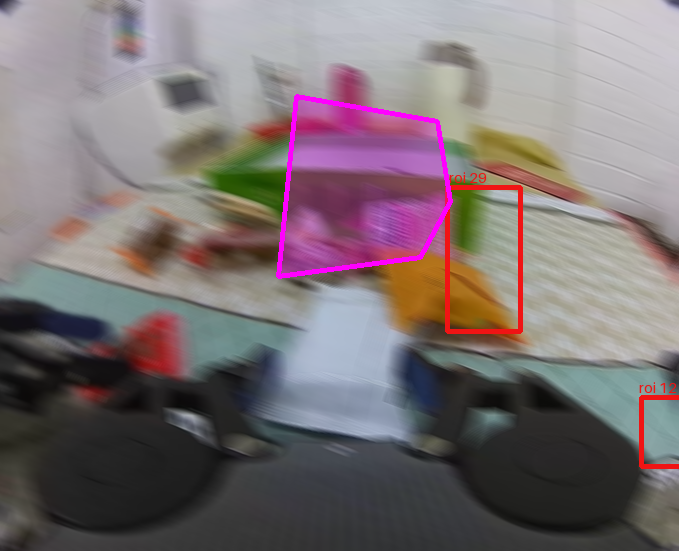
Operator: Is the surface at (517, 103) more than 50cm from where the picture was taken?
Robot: yes
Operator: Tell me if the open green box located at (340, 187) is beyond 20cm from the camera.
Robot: yes
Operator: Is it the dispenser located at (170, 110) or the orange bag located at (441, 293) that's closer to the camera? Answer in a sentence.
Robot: Between the orange bag located at (441, 293) and the dispenser located at (170, 110), the nearer to the camera turns out to be the orange bag.
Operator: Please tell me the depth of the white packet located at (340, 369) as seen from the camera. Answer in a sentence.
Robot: From the lens, the white packet located at (340, 369) is about 12.9cm away.
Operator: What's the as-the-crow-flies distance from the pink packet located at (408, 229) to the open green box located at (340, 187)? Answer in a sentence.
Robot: The pink packet located at (408, 229) and the open green box located at (340, 187) are 8.1cm apart.
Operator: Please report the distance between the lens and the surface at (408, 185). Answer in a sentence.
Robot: The surface at (408, 185) lies at roughly 25.9cm from the camera.
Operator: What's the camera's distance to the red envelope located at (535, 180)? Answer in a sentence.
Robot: The depth of the red envelope located at (535, 180) is 48.1cm.
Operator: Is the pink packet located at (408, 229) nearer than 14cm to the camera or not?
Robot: no
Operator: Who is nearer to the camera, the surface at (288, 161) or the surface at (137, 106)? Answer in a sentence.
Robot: Weighing the surface at (288, 161) against the surface at (137, 106) for camera distance, the nearer is the surface at (288, 161).
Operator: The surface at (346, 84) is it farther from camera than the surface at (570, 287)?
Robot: yes
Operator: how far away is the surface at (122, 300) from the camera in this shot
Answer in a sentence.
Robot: In camera coordinates, the surface at (122, 300) has a depth of 24.0cm.
